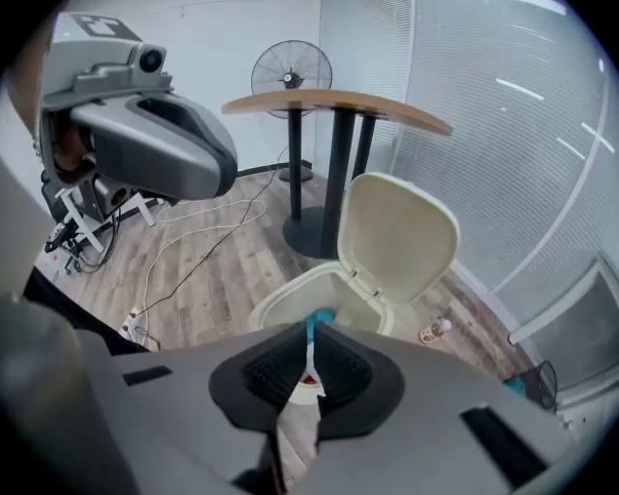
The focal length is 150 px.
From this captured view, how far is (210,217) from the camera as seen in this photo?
3.664ft

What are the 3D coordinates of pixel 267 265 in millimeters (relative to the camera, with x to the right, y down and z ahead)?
(-224, 100, 814)

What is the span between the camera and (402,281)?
243 mm

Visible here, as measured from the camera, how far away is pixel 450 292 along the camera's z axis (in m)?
0.688

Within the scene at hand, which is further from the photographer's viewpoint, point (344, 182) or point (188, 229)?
point (188, 229)

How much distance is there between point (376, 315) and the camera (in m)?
0.290

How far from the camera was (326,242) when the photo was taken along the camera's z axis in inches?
31.76

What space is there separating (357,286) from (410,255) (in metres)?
0.143

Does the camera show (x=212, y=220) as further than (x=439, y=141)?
Yes

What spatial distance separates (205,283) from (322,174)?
5.236 ft

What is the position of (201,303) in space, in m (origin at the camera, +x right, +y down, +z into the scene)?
(-0.527, 0.274, 0.641)

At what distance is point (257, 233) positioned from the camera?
99.2 cm

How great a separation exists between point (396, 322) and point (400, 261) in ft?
1.804

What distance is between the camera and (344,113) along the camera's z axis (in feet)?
1.295

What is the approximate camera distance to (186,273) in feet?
2.473

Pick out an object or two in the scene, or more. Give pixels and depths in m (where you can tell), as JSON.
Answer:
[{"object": "cream bin", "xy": [279, 300], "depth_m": 0.301}, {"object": "round wood-topped counter", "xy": [337, 101]}, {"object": "white cable", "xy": [154, 258]}, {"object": "fan", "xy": [292, 69]}, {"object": "small bottle", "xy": [434, 331], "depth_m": 0.477}, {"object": "wooden floor", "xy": [235, 243], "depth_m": 0.927}]

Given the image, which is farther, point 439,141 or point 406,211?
point 439,141

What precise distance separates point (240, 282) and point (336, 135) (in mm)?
765
